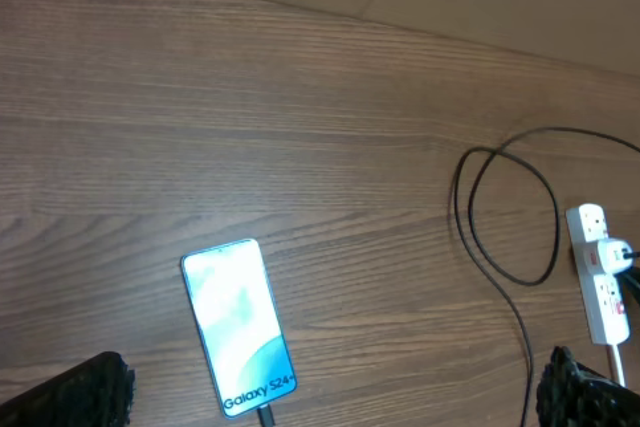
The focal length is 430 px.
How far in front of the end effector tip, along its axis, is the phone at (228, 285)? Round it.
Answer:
Approx. 0.28 metres
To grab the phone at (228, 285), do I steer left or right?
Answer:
Left
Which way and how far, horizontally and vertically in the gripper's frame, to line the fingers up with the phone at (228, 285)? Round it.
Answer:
Left by 0.11 metres, down by 0.16 metres
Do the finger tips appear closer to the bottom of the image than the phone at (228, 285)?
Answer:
Yes
